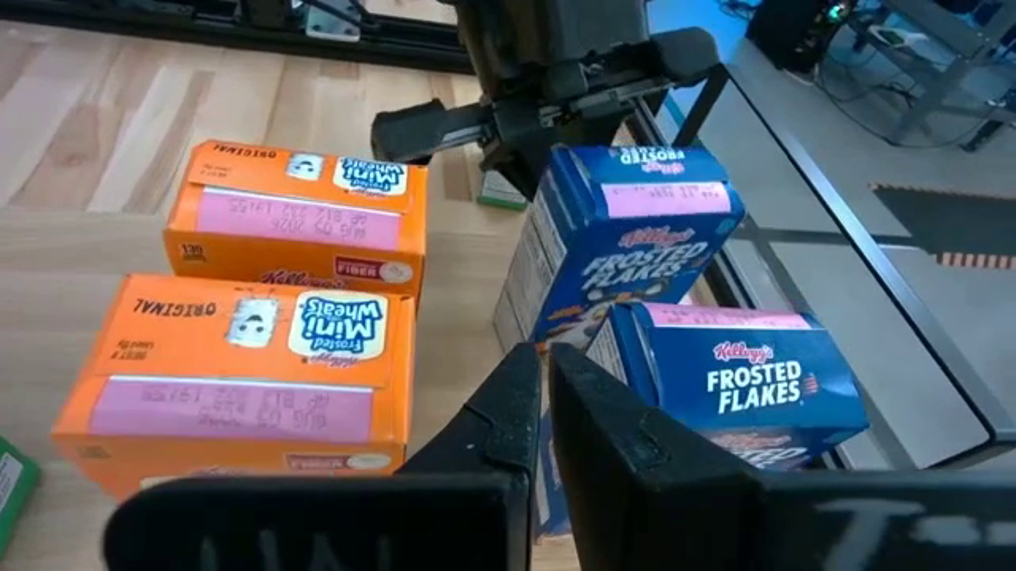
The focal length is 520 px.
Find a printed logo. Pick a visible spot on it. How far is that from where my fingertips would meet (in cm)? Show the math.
Where the fingertips would meet: pixel (554, 371), depth ~ 10.9 cm
Printed logo: pixel (375, 176), depth ~ 16.3 cm
Ahead = object depth - fingertip depth = 16.3 - 10.9 = 5.4 cm
Right of the fingertips ~ -5.1 cm
Down from the fingertips ~ -5.2 cm
Straight-line distance = sqrt(ahead**2 + right**2 + down**2) = sqrt(5.4**2 + (-5.1)**2 + (-5.2)**2) = 9.1 cm
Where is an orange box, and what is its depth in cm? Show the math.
Pixel: (245, 379)
Edges: (76, 384), (410, 401)
Size in pixels = sqrt((410 - 76)**2 + (401 - 384)**2) = 334 px
Physical size ~ 7.0 cm
Depth = focal length * physical size / size in pixels = 520 * 7.0 / 334 = 10.9 cm
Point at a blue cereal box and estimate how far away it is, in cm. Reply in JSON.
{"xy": [637, 211], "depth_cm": 18.2}
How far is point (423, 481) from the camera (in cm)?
3.6
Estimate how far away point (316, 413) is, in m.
0.11
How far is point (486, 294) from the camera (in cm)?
30.6
